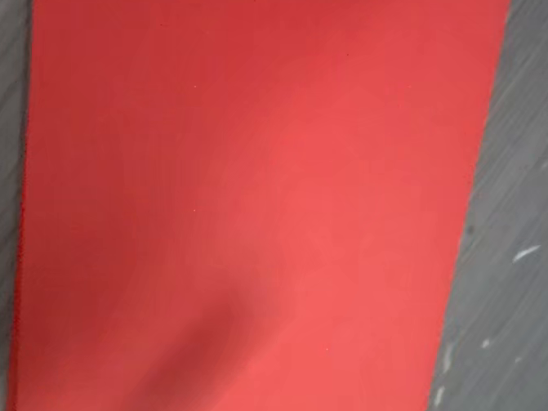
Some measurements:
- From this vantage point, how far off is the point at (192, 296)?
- The camera is 11.6 centimetres from the point at (192, 296).
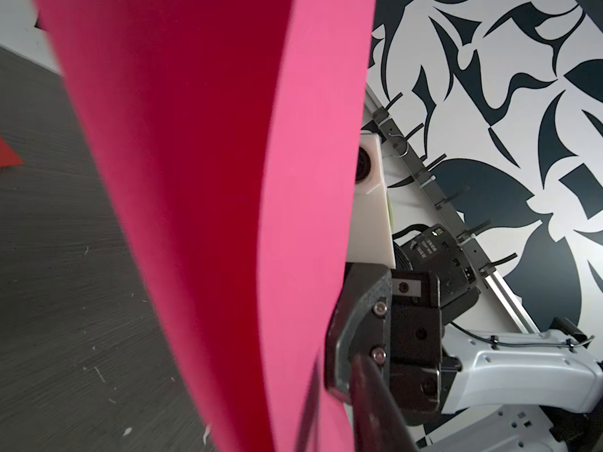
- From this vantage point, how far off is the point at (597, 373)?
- The camera is 30.3 centimetres from the point at (597, 373).
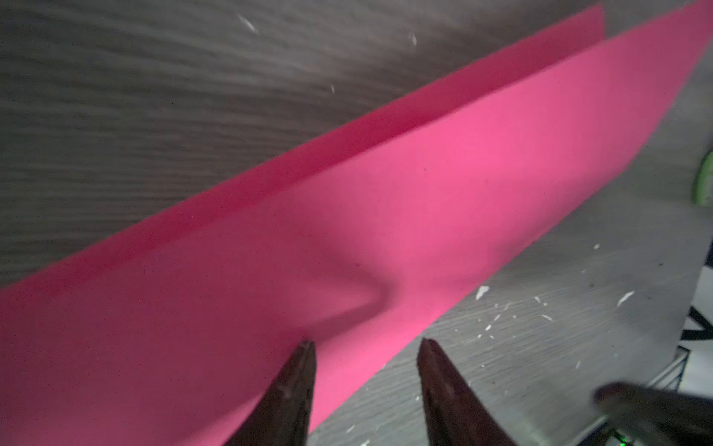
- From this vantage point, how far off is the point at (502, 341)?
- The camera is 17.1 centimetres from the point at (502, 341).
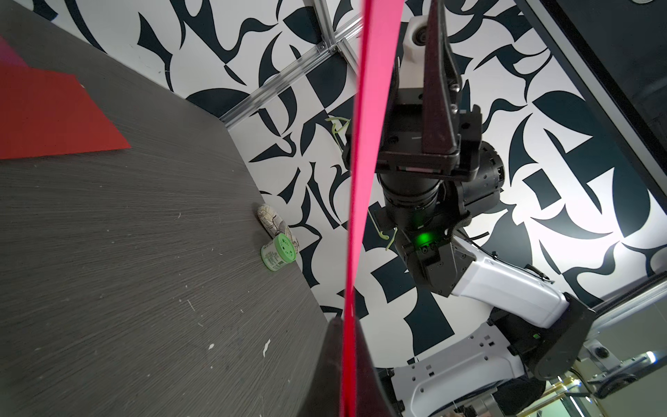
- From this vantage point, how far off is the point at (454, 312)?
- The camera is 73.2 centimetres from the point at (454, 312).
